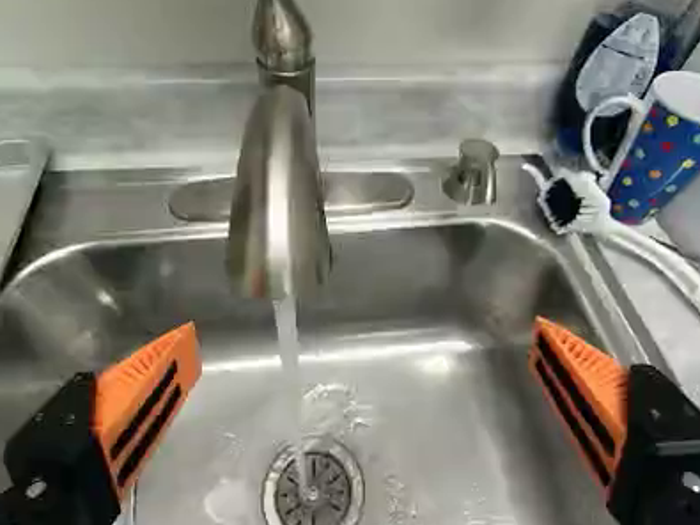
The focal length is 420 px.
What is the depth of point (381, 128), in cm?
50.8
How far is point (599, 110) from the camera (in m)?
0.414
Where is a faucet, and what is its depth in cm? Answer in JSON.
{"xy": [279, 252], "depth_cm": 19.6}
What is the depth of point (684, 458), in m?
0.106
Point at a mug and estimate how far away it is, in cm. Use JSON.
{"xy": [688, 119], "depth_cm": 36.3}
